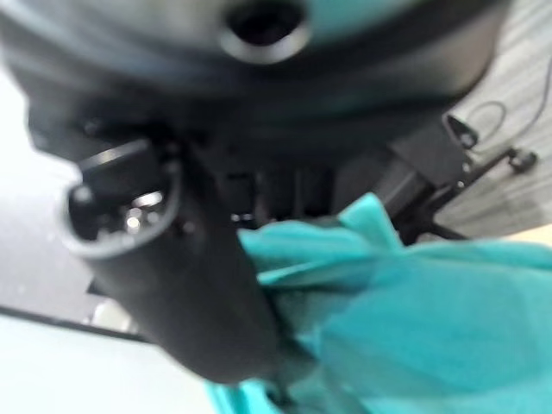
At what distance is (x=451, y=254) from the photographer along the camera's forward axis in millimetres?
117

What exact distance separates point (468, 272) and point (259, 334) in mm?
88

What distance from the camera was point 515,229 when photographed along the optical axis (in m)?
0.702

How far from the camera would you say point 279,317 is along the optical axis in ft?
0.288

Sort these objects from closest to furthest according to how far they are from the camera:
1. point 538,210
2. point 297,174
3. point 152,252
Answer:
point 152,252 → point 297,174 → point 538,210

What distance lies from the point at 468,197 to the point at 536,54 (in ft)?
1.540

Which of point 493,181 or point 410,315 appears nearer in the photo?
point 410,315

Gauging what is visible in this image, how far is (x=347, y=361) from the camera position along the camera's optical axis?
0.302 ft

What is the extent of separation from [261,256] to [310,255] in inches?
0.76

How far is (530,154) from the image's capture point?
0.696 m

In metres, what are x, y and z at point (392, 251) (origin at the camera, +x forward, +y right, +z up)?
(0.104, 0.047, -0.014)

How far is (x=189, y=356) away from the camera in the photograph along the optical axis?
0.204ft

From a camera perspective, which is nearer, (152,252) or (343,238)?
(152,252)

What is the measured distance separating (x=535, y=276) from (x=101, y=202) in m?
0.150

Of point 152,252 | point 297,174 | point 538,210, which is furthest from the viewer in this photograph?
point 538,210

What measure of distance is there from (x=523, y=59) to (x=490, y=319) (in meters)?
1.123

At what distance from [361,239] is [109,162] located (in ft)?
0.291

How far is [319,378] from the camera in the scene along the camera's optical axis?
9.0cm

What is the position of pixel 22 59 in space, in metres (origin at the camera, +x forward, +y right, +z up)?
(0.043, -0.042, 0.026)

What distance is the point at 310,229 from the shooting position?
0.326 feet

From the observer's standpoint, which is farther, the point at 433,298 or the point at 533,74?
the point at 533,74

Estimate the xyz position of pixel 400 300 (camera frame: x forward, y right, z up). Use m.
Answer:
(0.097, 0.047, -0.032)

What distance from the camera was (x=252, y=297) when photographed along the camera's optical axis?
0.217 ft
